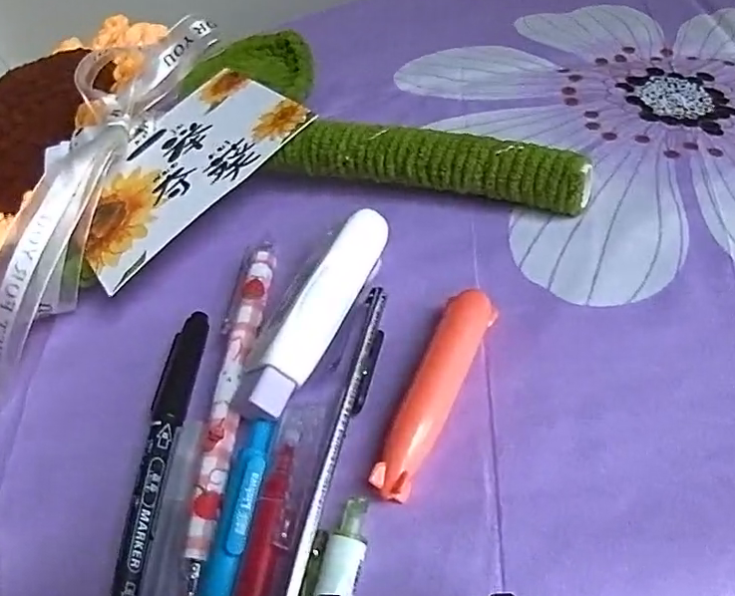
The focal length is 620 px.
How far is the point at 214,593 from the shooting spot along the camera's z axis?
0.481 ft

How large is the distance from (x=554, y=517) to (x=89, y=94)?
0.275 m

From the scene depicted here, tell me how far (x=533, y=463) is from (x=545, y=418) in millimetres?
14

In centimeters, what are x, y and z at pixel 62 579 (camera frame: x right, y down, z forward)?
(-10.6, 8.8, 17.3)

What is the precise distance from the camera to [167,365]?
21.3 cm

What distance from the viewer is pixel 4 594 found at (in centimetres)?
17.7

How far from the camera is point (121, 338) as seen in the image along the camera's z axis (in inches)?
9.50

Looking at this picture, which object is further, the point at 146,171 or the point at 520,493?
the point at 146,171

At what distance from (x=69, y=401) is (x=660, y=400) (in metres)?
0.216

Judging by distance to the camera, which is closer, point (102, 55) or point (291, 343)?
point (291, 343)

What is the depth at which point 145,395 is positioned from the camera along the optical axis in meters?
0.214

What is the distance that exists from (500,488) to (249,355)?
91 millimetres

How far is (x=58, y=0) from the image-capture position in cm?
57.4

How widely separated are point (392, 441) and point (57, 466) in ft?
0.449

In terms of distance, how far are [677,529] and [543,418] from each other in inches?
1.87

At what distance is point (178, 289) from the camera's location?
0.247 m

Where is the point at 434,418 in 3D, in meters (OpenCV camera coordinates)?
(0.018, 0.032, 0.161)

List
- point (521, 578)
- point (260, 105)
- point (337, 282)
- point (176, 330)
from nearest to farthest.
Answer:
point (521, 578), point (337, 282), point (176, 330), point (260, 105)

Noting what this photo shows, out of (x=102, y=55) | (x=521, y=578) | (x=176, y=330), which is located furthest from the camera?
(x=102, y=55)

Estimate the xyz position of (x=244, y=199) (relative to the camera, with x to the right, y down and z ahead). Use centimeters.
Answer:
(-5.5, -4.6, 27.3)

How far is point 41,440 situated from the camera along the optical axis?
0.722 ft

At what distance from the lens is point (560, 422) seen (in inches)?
6.13

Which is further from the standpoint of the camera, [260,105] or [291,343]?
[260,105]
